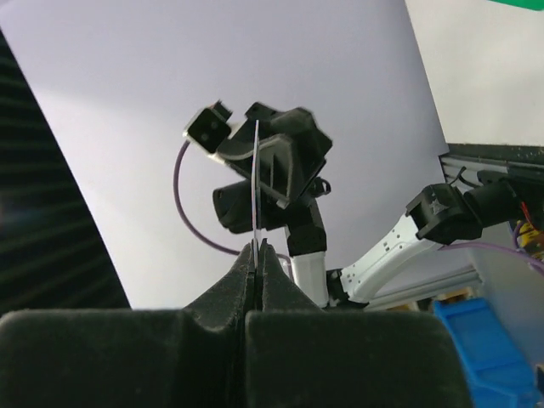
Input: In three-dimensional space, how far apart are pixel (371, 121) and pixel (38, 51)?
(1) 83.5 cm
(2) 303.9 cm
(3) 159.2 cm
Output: (1)
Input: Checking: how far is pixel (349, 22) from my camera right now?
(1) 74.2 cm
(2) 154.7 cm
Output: (1)
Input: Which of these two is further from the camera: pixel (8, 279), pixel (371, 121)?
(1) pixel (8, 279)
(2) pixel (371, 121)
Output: (1)
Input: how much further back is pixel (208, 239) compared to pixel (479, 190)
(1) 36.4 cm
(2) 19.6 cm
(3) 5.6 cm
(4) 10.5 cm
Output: (1)
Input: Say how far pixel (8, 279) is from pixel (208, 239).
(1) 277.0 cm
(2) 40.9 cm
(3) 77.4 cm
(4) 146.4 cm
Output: (4)
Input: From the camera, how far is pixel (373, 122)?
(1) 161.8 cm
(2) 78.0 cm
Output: (2)
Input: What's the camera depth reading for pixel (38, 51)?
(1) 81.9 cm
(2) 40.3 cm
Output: (1)
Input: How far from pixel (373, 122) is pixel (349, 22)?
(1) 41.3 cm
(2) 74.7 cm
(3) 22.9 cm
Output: (3)
